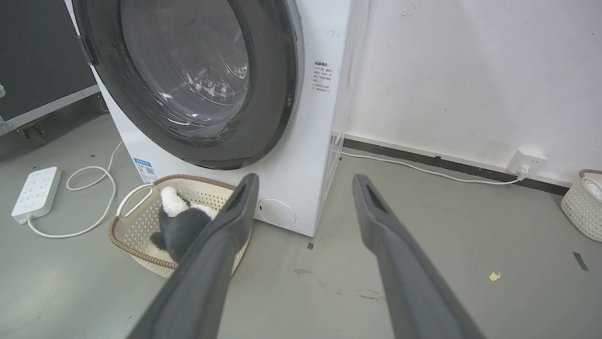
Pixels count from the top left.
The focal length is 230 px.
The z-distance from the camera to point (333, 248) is 26 inches.
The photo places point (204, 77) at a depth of 20 inches.
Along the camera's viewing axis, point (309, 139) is 18 inches out.
